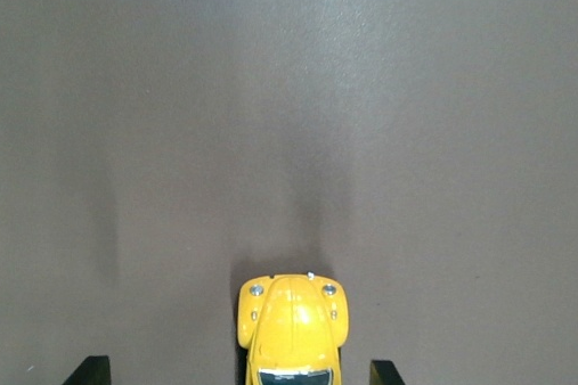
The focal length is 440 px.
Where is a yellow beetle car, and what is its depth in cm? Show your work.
Pixel: (291, 314)
Endpoints: (246, 376), (340, 376)
Apparent span = 340 − 246 = 94 px
Physical span ≈ 3.7 cm
Distance = focal length × physical span / apparent span = 440 × 3.7 / 94 = 17.3 cm
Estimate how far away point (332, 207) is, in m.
0.201
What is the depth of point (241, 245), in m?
0.200
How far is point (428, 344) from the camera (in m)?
0.205
